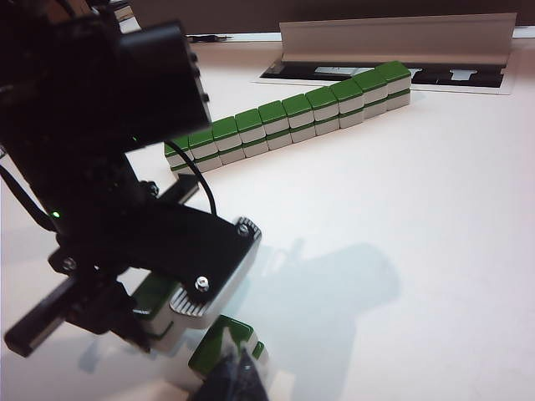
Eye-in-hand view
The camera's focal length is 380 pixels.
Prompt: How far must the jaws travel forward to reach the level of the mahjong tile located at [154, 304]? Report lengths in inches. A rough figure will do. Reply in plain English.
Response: The approach depth from the fingertips to the mahjong tile located at [154, 304] is about 5 inches.

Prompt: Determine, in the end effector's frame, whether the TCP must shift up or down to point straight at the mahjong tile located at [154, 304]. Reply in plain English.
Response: In the gripper frame, the vertical direction toward the mahjong tile located at [154, 304] is down.

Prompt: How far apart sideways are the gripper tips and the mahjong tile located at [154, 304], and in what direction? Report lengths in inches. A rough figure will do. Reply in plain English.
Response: Measured sideways from the fingers, the position of the mahjong tile located at [154, 304] is 3 inches to the left.

